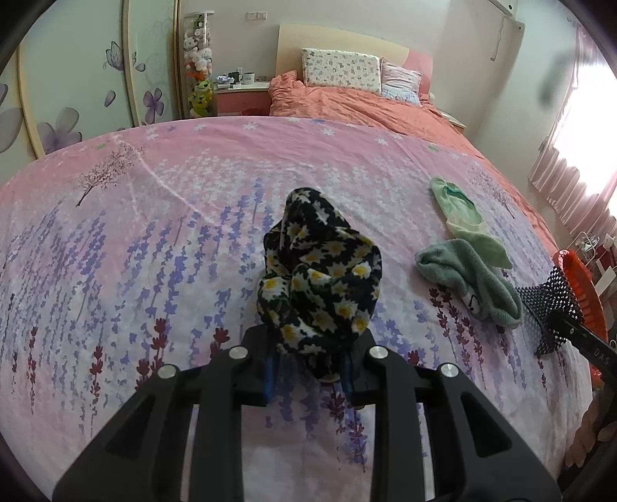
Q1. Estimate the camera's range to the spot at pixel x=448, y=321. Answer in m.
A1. ~0.13 m

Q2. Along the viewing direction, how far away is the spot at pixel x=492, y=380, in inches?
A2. ~4 in

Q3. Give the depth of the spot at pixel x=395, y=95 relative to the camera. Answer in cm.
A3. ~156 cm

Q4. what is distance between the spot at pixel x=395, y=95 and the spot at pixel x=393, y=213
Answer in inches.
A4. ~78 in

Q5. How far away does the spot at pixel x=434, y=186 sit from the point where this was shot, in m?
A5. ~0.22 m

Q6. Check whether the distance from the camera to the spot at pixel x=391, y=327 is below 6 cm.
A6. no

